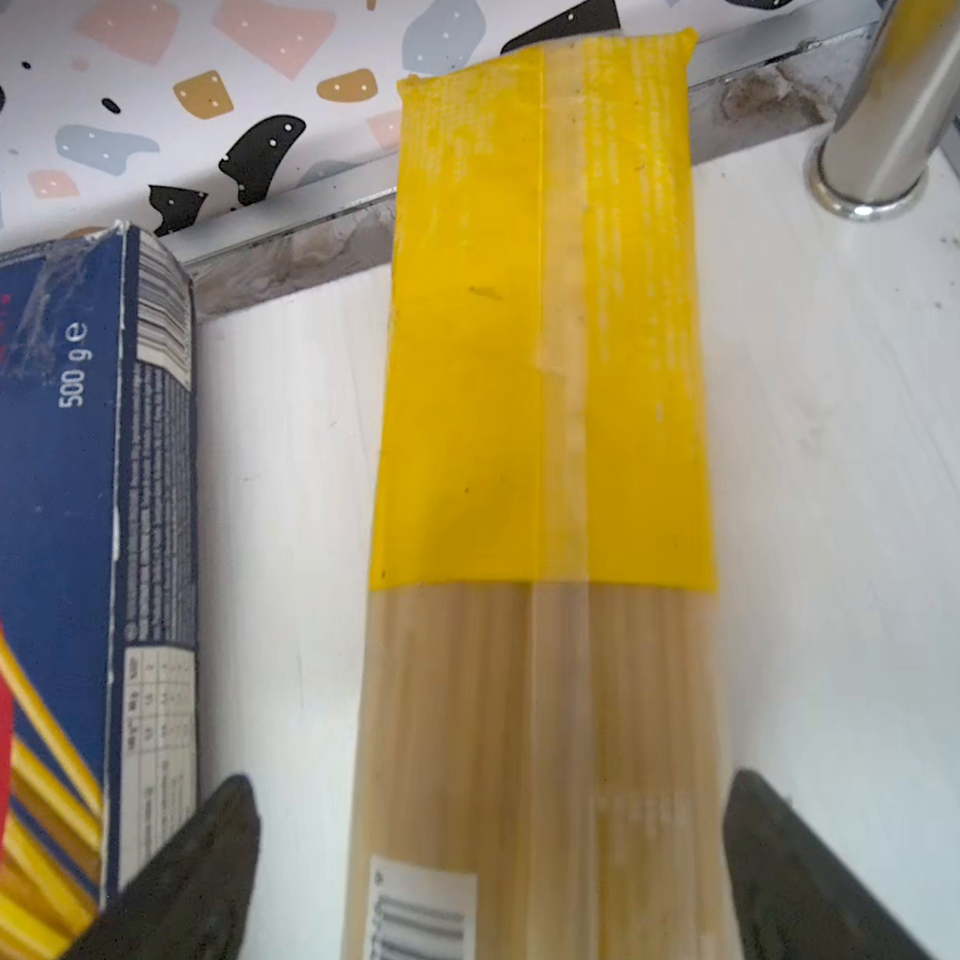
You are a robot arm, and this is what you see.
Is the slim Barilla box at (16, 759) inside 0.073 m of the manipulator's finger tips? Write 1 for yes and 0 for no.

0

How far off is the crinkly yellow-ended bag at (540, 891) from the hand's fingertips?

0.028 m.

